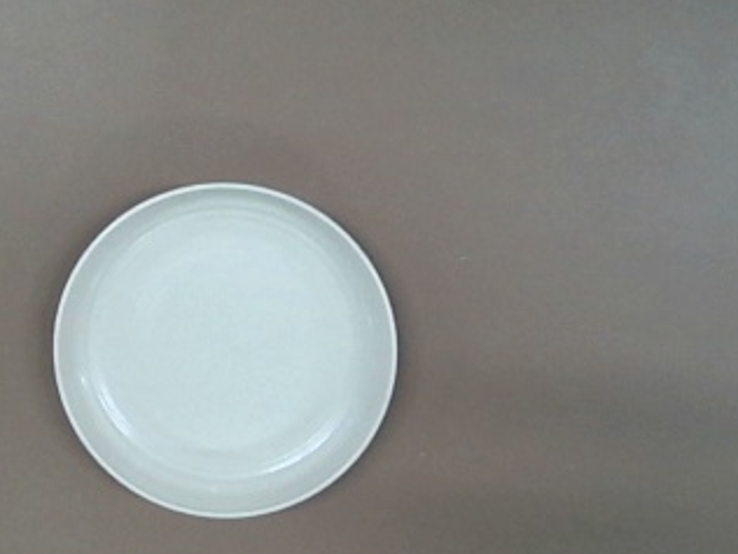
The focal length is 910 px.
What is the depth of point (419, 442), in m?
0.558
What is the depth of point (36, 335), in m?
0.549
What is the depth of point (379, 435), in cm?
55.7
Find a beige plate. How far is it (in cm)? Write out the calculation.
Position in the image: (223, 351)
Opposite edges: (52, 350), (398, 350)
Span in pixels = 398 - 52 = 346 px
Actual span ≈ 20.1 cm
Depth = focal length × actual span / span in pixels = 910 × 20.1 / 346 = 52.9 cm
